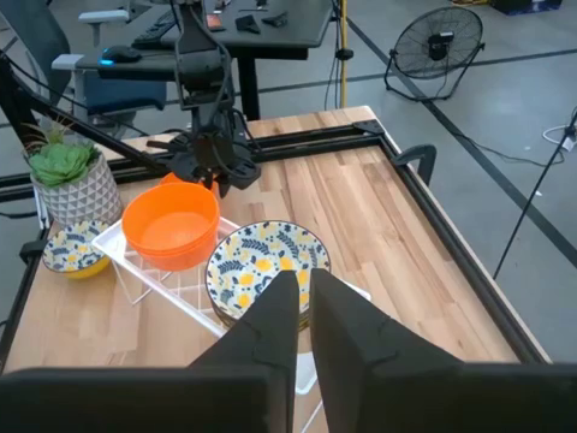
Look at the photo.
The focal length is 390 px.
Input: Would the surface at (444, 159) be farther from the viewpoint than the surface at (480, 272)? Write 1 for yes and 0 for no.
Output: 1
Input: Tell me the distance from the camera to the surface at (379, 296). Give it in centimeters. Reply in plain English.
Output: It's about 62.2 cm away.
Input: please estimate depth for the surface at (161, 351)
Give it in centimeters. Reply in plain English.
Output: The camera is 55.9 cm from the surface at (161, 351).
Input: Guess how far the surface at (47, 338) is from the lens. Give it in centimeters. Reply in plain English.
Output: The camera is 57.6 cm from the surface at (47, 338).
